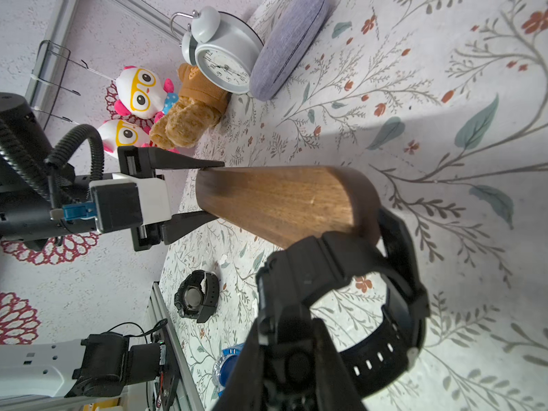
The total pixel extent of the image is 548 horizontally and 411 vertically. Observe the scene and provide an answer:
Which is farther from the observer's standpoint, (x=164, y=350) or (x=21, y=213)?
(x=164, y=350)

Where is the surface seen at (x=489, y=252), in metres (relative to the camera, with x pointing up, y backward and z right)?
(-0.024, -0.117, 0.117)

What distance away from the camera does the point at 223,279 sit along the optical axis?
37.7 cm

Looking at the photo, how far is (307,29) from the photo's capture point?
28.7 centimetres

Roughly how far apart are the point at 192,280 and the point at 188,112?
31.5cm

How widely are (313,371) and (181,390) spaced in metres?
0.46

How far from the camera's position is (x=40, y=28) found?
578 millimetres

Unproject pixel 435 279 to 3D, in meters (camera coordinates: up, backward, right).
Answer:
(-0.042, -0.136, 0.100)

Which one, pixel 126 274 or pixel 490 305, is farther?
pixel 126 274

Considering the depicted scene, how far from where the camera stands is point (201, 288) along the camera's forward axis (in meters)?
0.43

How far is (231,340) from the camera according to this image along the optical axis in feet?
1.04

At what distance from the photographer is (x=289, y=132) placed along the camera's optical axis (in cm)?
30.8

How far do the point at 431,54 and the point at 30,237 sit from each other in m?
0.38

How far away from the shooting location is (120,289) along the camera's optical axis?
0.74 metres

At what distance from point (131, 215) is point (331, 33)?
0.29m

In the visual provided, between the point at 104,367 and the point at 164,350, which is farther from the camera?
the point at 164,350

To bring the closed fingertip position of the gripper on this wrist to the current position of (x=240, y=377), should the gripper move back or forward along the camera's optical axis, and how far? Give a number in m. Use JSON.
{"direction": "back", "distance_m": 0.031}

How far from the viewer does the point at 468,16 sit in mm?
150

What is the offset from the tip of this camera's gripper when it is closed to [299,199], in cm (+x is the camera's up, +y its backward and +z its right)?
(5.2, -3.6, 0.8)

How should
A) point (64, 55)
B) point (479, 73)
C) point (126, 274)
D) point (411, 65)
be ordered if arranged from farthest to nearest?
point (126, 274) > point (64, 55) > point (411, 65) > point (479, 73)

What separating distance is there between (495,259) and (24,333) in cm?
96.0

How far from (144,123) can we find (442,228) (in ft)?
2.50

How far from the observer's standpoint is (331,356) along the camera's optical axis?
7.1 cm

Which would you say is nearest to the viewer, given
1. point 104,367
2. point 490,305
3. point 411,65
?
point 490,305

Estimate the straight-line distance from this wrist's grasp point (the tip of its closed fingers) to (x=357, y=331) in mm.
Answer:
102

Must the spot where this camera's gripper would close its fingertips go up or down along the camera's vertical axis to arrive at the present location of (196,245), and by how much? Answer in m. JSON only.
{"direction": "down", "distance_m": 0.032}

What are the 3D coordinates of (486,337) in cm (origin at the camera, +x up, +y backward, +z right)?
(-6.4, -11.2, 11.0)
